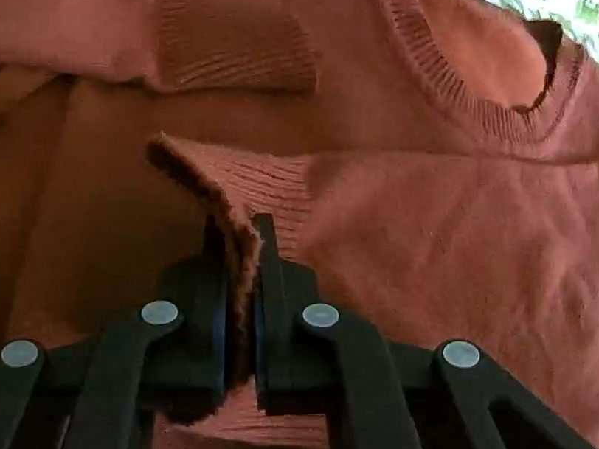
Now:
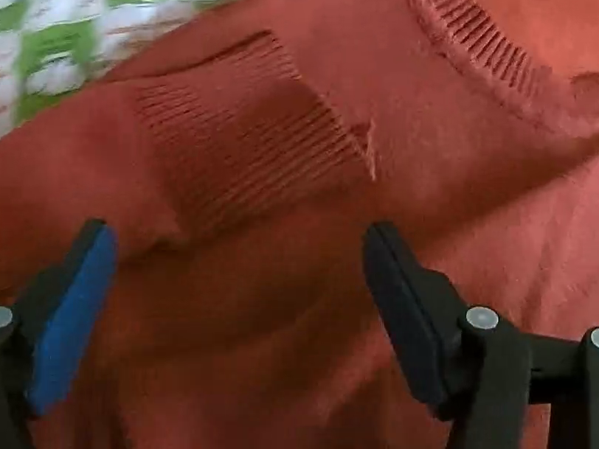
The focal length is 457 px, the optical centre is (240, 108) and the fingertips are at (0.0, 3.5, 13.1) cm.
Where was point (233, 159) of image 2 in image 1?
[215, 42]
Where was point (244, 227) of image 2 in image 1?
[206, 90]
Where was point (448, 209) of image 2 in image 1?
[366, 139]
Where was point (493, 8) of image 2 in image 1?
[432, 22]
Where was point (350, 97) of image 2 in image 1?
[312, 37]
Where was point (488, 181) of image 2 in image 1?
[401, 133]
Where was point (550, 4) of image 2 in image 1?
[478, 42]
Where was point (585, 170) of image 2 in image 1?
[492, 167]
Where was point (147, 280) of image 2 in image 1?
[115, 101]
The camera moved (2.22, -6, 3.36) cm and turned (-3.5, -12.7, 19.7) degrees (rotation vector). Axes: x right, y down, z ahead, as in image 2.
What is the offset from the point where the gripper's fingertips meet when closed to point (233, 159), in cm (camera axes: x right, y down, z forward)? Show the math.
Same point in image 1: (215, 42)
Lens distortion: small
Without the rotation = (215, 42) rotated by (3.5, 12.7, -19.7) degrees = (289, 8)
Shift in y = 8 - 159 = -151 px
Pixels from centre = 8 - 108 = -100 px
Depth = (focal length * move down - pixels from centre * move ahead) / shift = (457 * (-6) - (-100) * 3.36) / (-151) = (-2742 - (-336)) / (-151) = -2406 / (-151) = 15.9 cm
Right of the camera = (x - centre x) * depth / focal length = (233 - 240) * 15.9 / 457 = -0.2 cm
Down from the camera = (y - centre y) * depth / focal length = (159 - 108) * 15.9 / 457 = 1.8 cm
From the fingertips = (right, down, depth) - fingertips = (-0.2, 1.8, 15.9) - (0.0, 3.5, 13.1) = (-0.2, -1.7, 2.8) cm
If I closed now, would that point be between the fingertips? no
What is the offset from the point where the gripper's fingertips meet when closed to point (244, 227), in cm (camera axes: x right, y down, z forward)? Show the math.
Same point in image 1: (206, 90)
Lens distortion: small
Without the rotation = (206, 90) rotated by (3.5, 12.7, -19.7) degrees = (297, 57)
Shift in y = 57 - 227 = -170 px
Pixels from centre = 57 - 108 = -51 px
Depth = (focal length * move down - pixels from centre * move ahead) / shift = (457 * (-6) - (-51) * 3.36) / (-170) = (-2742 - (-171.36)) / (-170) = -2570.64 / (-170) = 15.1 cm
Right of the camera = (x - centre x) * depth / focal length = (244 - 240) * 15.1 / 457 = 0.1 cm
Down from the camera = (y - centre y) * depth / focal length = (227 - 108) * 15.1 / 457 = 3.9 cm
From the fingertips = (right, down, depth) - fingertips = (0.1, 3.9, 15.1) - (0.0, 3.5, 13.1) = (0.1, 0.4, 2.0) cm
If I closed now, would that point be between the fingertips? no
